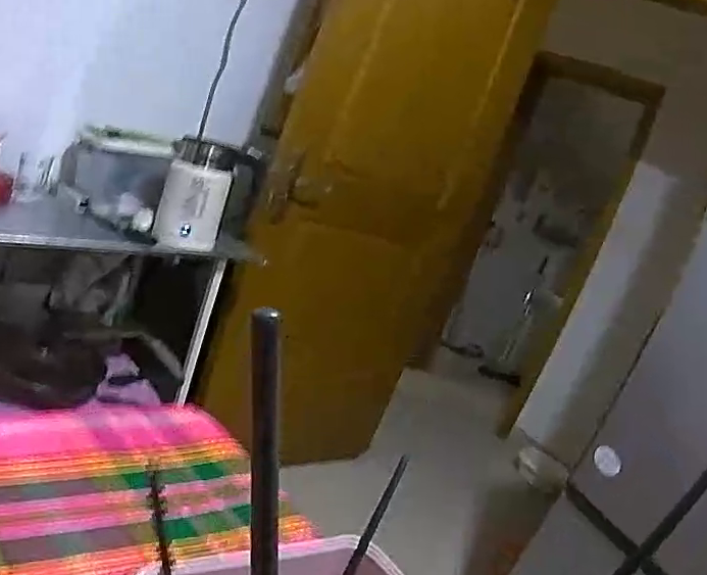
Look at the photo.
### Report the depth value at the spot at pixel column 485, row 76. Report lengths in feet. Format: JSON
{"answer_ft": 6.1}

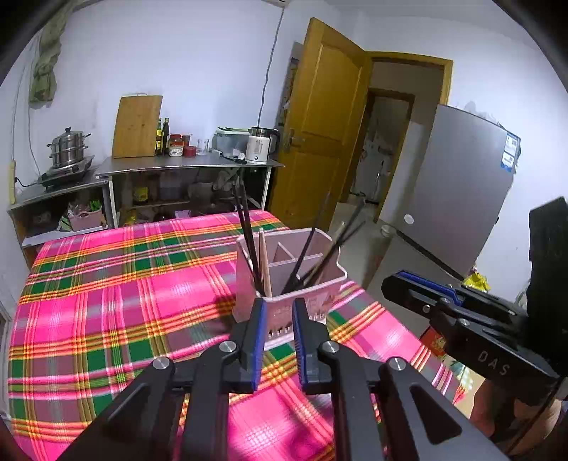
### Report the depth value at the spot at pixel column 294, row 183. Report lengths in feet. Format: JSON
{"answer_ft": 5.5}

